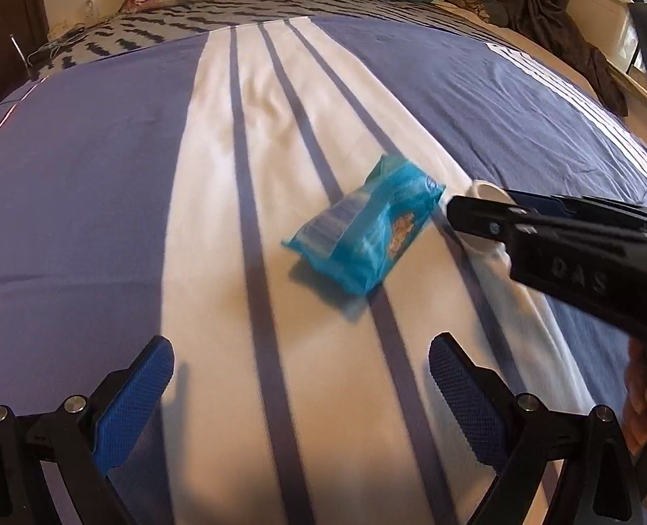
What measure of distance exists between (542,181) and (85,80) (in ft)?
2.002

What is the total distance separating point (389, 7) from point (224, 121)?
0.923 meters

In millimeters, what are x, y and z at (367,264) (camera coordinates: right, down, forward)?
(18, 1, 129)

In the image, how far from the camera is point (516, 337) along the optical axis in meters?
0.132

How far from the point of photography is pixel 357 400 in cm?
11.5

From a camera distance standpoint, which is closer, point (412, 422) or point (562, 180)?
point (412, 422)

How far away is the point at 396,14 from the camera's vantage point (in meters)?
0.678

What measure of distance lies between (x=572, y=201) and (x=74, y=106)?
0.494 metres

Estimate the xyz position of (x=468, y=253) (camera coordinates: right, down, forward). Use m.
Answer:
(0.080, -0.005, 0.160)

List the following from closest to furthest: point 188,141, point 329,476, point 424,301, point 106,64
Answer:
point 329,476 → point 424,301 → point 188,141 → point 106,64

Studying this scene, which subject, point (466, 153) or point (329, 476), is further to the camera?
point (466, 153)

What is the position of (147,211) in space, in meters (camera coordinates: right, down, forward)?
(-0.105, -0.030, 0.167)

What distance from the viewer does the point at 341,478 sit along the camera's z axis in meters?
0.096

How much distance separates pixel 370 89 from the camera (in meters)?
0.274

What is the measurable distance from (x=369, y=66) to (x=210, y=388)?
1.181 ft

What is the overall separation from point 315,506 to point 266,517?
0.72 inches

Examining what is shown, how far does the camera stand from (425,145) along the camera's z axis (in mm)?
218

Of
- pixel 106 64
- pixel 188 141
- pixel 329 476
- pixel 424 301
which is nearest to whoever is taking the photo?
pixel 329 476

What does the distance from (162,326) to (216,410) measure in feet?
0.152

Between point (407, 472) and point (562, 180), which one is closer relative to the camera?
point (407, 472)

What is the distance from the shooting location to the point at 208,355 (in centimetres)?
12.1

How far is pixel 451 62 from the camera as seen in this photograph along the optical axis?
379 mm

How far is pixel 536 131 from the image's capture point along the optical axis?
269 mm
